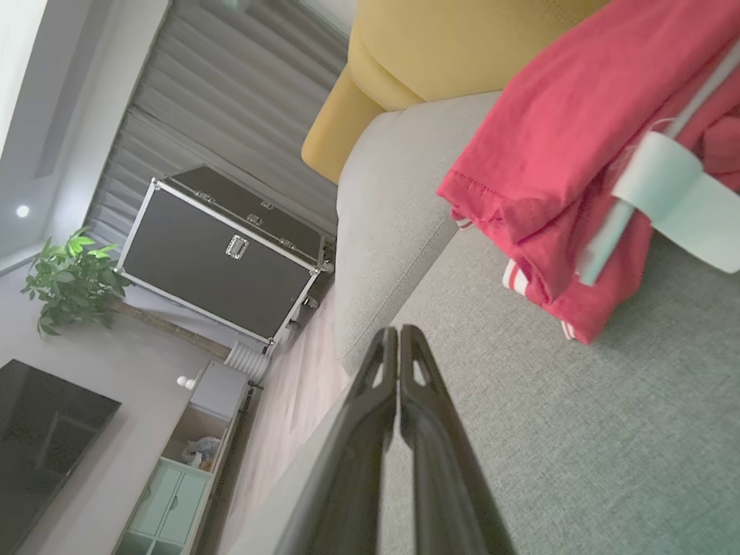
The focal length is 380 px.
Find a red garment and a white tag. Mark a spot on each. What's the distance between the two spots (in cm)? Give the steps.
Red garment: at (615, 78), depth ≈ 15.5 cm
White tag: at (701, 214), depth ≈ 13.5 cm
Offset in the image plane ≈ 6.5 cm
Depth offset = 15.5 - 13.5 = 2.0 cm
Distance = √(offset in the image plane² + depth offset²) = √(6.5² + 2.0²) = 6.8 cm
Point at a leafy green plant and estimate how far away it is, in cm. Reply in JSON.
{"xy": [74, 282], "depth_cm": 279.8}
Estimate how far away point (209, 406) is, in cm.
265.5
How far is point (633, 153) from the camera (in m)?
0.139
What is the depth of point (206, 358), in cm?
349.3
